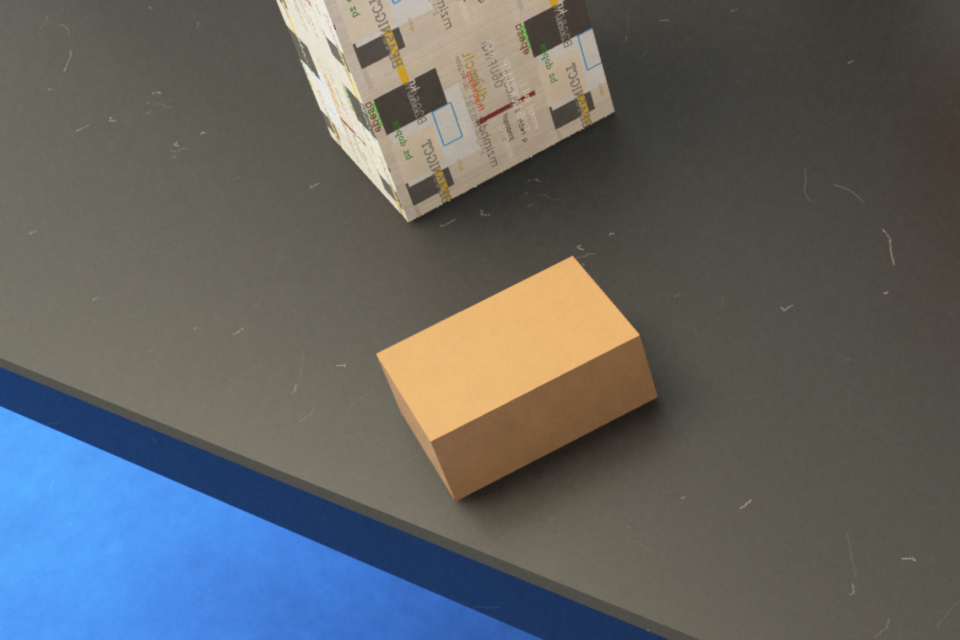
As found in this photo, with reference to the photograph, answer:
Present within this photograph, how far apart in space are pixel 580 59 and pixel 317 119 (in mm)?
113

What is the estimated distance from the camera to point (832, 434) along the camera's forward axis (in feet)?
1.45

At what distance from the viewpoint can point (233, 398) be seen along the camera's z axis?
0.52 m

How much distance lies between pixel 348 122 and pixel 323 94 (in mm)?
22

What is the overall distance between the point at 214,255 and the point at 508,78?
0.380 ft

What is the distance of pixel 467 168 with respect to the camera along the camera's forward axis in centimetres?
55.9

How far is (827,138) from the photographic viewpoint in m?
0.53

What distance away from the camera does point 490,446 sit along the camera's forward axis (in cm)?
45.6

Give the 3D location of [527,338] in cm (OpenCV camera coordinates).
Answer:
(1.3, 0.5, 46.6)

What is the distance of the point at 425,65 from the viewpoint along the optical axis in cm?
53.2

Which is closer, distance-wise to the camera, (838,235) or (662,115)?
(838,235)

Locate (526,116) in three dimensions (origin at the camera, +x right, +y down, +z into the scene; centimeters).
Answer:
(1.5, -6.6, 55.9)

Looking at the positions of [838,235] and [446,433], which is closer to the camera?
[446,433]

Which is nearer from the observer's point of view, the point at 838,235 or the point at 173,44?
the point at 838,235

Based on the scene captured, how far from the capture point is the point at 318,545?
1452mm

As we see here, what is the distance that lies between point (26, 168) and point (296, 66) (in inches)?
4.30

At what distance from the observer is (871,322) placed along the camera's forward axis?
1.538ft
